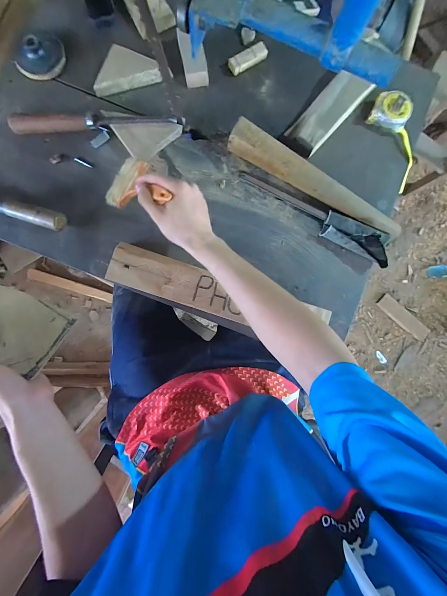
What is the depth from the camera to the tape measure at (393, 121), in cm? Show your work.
Edges: (397, 90), (398, 195)
True span parallel to the image plane ≈ 21.0 cm
Apparent span = √((398 - 397)² + (195 - 90)²) = 105 px
Focal length ≈ 260 px
Distance from the camera = focal length × true span / apparent span = 260 × 21.0 / 105 = 52.0 cm
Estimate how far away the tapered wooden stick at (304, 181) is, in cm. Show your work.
Edges: (231, 130), (392, 240)
True span parallel to the image plane ≈ 36.2 cm
Apparent span = √((392 - 231)² + (240 - 130)²) = 195 px
Distance from the camera = focal length × true span / apparent span = 260 × 36.2 / 195 = 48.3 cm
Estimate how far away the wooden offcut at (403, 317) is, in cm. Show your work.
Edges: (380, 298), (426, 337)
True span parallel to the image plane ≈ 31.0 cm
Apparent span = √((426 - 380)² + (337 - 298)²) = 60 px
Distance from the camera = focal length × true span / apparent span = 260 × 31.0 / 60 = 134.3 cm
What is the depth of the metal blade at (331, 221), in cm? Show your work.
Edges: (240, 177), (386, 253)
True span parallel to the image plane ≈ 31.1 cm
Apparent span = √((386 - 240)² + (253 - 177)²) = 165 px
Distance from the camera = focal length × true span / apparent span = 260 × 31.1 / 165 = 49.0 cm
